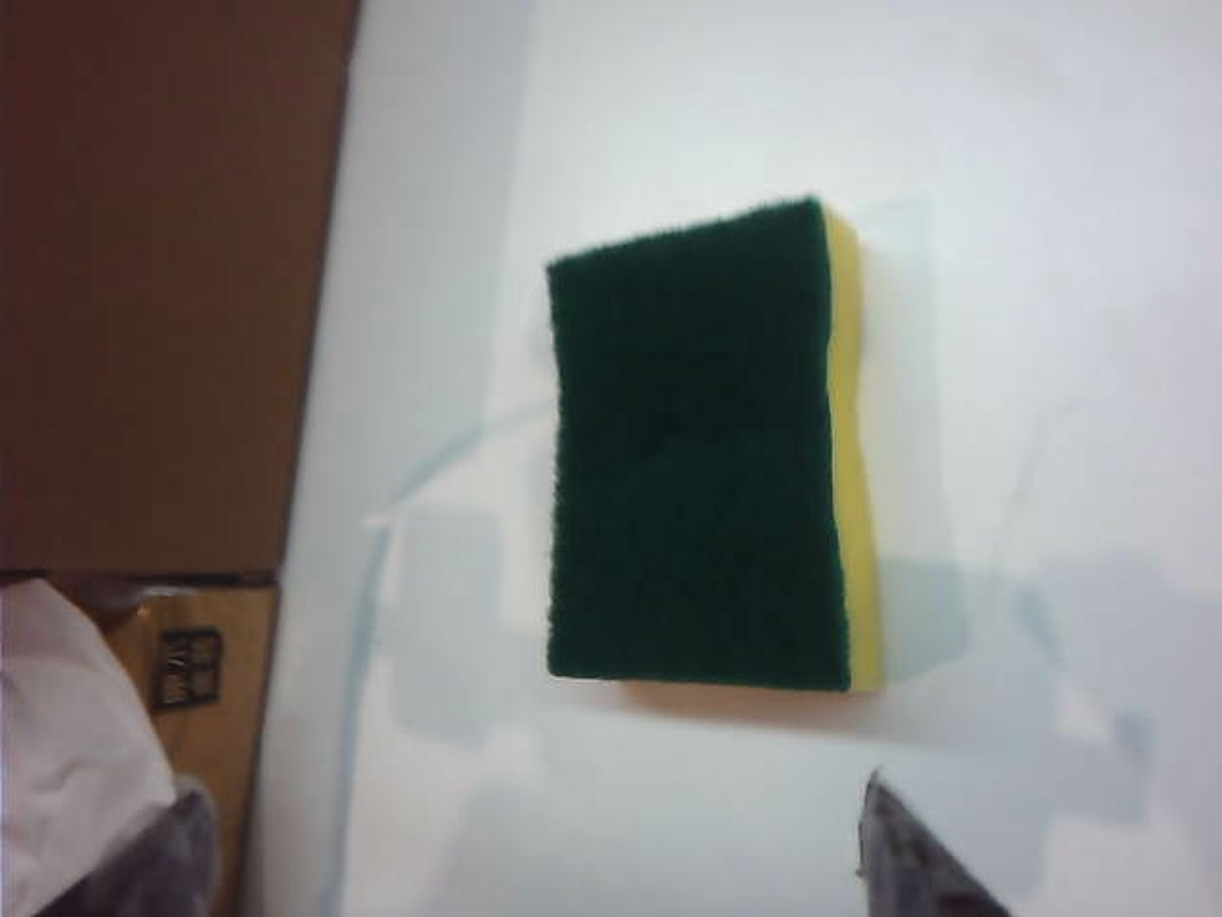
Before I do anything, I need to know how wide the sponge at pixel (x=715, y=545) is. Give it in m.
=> Edge to edge, the sponge at pixel (x=715, y=545) spans 0.070 meters.
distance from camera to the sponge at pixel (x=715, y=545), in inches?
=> In this image, the depth of the sponge at pixel (x=715, y=545) is roughly 7.4 inches.
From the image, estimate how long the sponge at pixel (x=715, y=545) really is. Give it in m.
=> The overall length of the sponge at pixel (x=715, y=545) works out to 0.101 meters.
